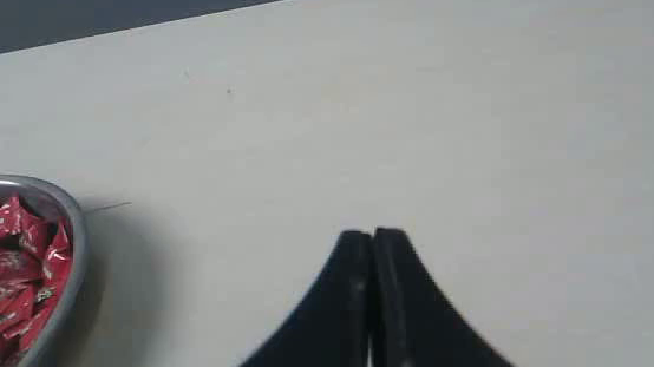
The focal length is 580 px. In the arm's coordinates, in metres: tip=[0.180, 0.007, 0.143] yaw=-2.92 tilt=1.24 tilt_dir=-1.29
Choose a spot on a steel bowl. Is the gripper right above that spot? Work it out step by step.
Steel bowl: at (43, 198)
Spot straight below the gripper: below the picture
Error right in the picture ≈ -0.238 m
Error up in the picture ≈ 0.187 m
Picture right, in the arm's axes = (cos(yaw), sin(yaw)) = (cos(-2.92), sin(-2.92)) = (-0.976, -0.220)
Picture up, in the arm's axes = (-sin(yaw), cos(yaw)) = (0.220, -0.976)
Move = error right × picture right + error up × picture up = -0.238 × (-0.976, -0.220) + 0.187 × (0.220, -0.976) = (0.273, -0.130) m
Goal = tip + move = (0.180, 0.007) + (0.273, -0.130) = (0.453, -0.123) m
Length of the move = √(0.273² + (-0.130)²) = 0.302 m
Lined up (within 0.02 m)? 0.302 ≥ 0.02, so no
